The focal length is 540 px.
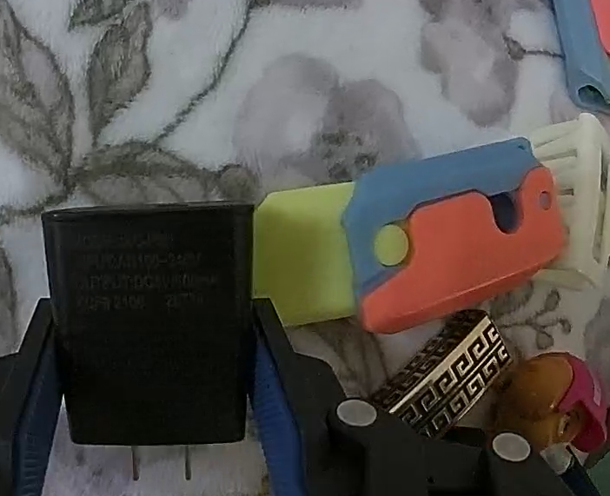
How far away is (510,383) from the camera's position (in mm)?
158

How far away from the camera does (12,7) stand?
115 mm

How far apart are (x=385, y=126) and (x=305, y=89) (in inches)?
1.07

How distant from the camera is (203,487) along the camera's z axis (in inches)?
5.27

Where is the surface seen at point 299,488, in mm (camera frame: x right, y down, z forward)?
(1, 35, 74)

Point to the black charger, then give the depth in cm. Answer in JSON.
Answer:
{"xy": [149, 320], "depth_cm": 9.9}

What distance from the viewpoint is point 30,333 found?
0.092 metres

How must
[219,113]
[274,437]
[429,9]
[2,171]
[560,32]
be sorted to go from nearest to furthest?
[274,437] < [2,171] < [219,113] < [429,9] < [560,32]

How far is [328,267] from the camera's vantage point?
13.4 centimetres

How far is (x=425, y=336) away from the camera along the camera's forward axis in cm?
16.0

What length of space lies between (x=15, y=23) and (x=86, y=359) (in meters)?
0.089

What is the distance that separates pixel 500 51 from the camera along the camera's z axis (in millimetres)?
177

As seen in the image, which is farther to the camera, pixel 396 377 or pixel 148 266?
pixel 396 377

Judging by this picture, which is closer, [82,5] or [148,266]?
[148,266]

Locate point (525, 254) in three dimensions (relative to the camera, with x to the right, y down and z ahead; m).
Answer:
(0.066, 0.004, 0.148)

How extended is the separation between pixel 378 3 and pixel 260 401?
124 mm

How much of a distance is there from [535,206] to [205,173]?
9.7 cm

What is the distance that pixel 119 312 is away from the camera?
3.84 inches
